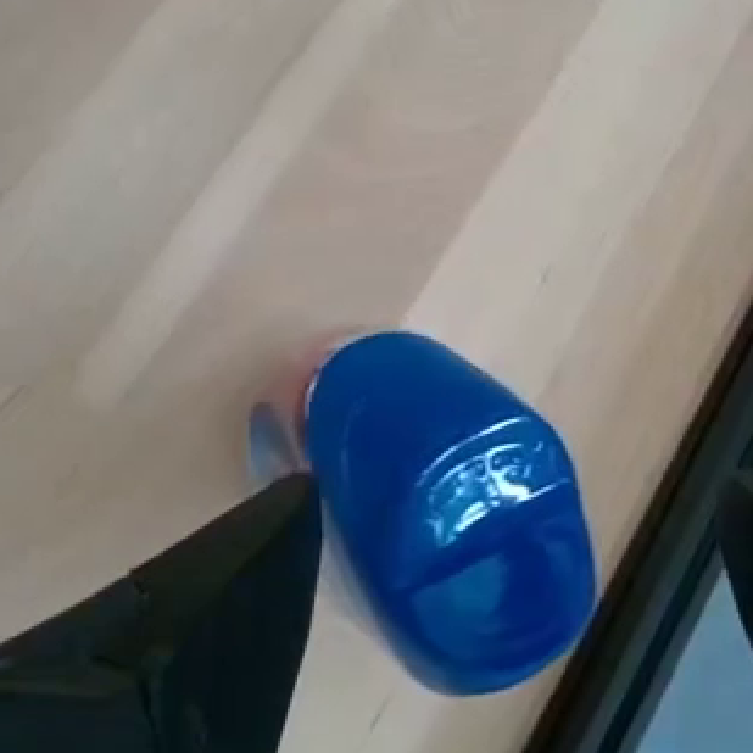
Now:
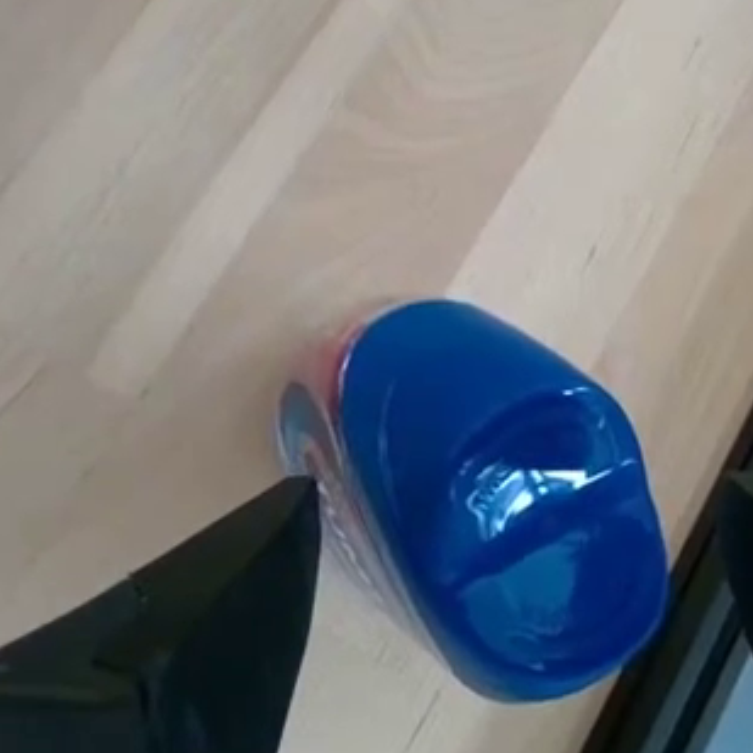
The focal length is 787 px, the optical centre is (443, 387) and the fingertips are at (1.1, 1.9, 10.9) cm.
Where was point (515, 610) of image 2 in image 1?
[462, 612]
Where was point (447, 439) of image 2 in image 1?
[404, 460]
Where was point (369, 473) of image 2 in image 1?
[332, 488]
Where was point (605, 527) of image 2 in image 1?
[545, 537]
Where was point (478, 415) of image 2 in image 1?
[433, 439]
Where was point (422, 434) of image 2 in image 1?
[381, 455]
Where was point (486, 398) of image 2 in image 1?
[440, 424]
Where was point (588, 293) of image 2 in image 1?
[543, 310]
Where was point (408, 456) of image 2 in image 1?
[368, 474]
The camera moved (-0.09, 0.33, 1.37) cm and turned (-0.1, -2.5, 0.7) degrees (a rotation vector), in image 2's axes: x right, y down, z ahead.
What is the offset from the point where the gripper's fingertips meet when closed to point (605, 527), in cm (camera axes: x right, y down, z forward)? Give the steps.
Same point in image 1: (545, 537)
Lens distortion: small
Corrected for the turn = (545, 537) rotated by (0.1, 2.5, -0.7) degrees = (582, 535)
Shift in x = 582 - 605 = -23 px
Pixels from centre = 582 - 443 = 139 px
Depth = (focal length * move right - pixels from centre * move ahead) / shift = (787 * (-0.09) - 139 * 1.37) / (-23) = (-70.83 - 190.43) / (-23) = -261.26 / (-23) = 11.4 cm
Right of the camera = (x - centre x) * depth / focal length = (605 - 443) * 11.4 / 787 = 2.3 cm
Down from the camera = (y - centre y) * depth / focal length = (527 - 387) * 11.4 / 787 = 2.0 cm
Offset = (right, down, depth) - fingertips = (2.3, 2.0, 11.4) - (1.1, 1.9, 10.9) = (1.2, 0.1, 0.5) cm
Between the fingers? yes
